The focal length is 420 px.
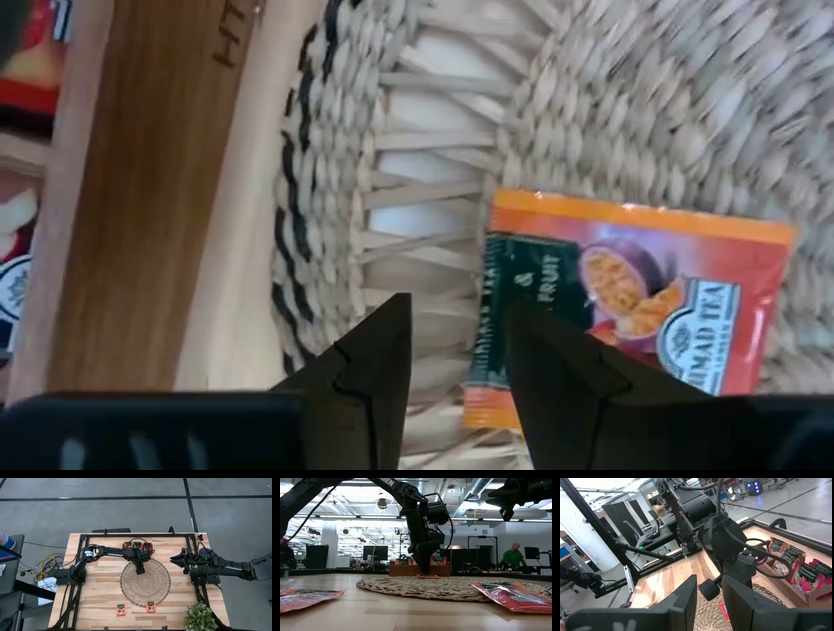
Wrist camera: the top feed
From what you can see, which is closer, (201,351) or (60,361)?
(60,361)

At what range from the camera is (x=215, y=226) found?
13.1 centimetres

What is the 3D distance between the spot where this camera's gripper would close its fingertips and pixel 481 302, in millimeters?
12

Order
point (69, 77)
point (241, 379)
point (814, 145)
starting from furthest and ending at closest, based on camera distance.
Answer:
point (241, 379), point (814, 145), point (69, 77)

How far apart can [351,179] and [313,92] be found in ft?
0.091

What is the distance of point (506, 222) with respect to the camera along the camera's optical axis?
0.117 meters

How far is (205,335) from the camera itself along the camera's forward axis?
13.5 centimetres

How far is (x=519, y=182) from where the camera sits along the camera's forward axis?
0.385 feet

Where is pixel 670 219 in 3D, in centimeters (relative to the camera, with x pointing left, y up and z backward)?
(-6.7, 0.5, -11.2)

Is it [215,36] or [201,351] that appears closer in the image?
[215,36]

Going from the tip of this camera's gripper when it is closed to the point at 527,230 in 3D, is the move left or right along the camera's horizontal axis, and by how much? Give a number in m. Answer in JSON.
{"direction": "right", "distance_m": 0.019}

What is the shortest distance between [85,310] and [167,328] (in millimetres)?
32

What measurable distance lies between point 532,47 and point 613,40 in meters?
0.021

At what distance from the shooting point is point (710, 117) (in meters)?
0.111

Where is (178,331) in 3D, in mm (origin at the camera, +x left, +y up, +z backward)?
(77, -29, -133)

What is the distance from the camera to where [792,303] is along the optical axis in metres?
0.112

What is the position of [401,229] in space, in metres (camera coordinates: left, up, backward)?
(0.005, 0.003, -0.123)

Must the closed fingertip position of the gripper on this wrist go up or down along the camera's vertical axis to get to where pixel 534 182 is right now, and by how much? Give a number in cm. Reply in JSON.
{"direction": "up", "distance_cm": 3.5}

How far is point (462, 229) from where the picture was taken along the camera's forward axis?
0.395 feet

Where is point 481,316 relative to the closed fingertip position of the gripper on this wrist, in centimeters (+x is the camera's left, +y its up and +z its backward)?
(-0.7, -0.3, -1.0)

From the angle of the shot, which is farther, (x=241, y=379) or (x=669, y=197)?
(x=241, y=379)

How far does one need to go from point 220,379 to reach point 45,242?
0.068 metres

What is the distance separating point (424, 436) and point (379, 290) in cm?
4.7

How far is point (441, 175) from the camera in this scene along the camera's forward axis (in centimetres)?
12.0

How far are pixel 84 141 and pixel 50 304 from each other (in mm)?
36

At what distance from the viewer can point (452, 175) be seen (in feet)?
0.392

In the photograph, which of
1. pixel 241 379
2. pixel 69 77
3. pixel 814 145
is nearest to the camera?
pixel 69 77
